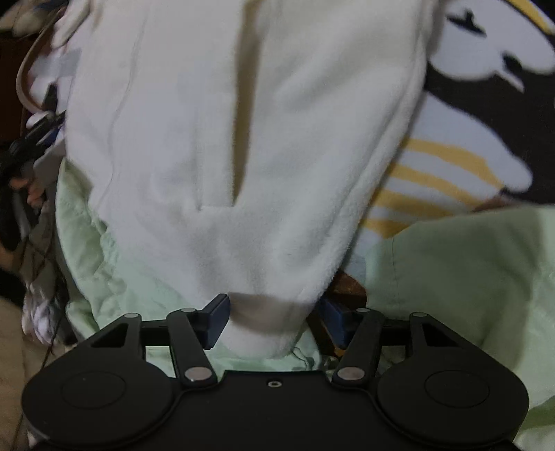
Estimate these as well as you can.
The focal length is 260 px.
Query: Compute the depth of pixel (x=326, y=283) in camera coordinates. Measure in cm. Answer in JSON.
Result: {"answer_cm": 13.1}
Query: Looking at this photo, would you say pixel (x=176, y=321) is nearer to the camera than pixel (x=129, y=400)? Answer in JSON.
Result: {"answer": false}
Query: How far apart are pixel (x=207, y=367) and pixel (x=430, y=318) in real space, point to point, in cm? Answer in JSON.
Result: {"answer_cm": 8.1}
Query: Range to pixel (x=207, y=367), in cm? Answer in JSON.
Result: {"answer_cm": 6.0}
Query: Is the distance from the camera to pixel (x=430, y=318) greater than the distance to pixel (x=274, y=349)? Answer in JSON.
Result: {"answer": false}
Query: Could you estimate how far pixel (x=363, y=402) is from the camera, in cm? Answer in JSON.
Result: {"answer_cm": 4.8}
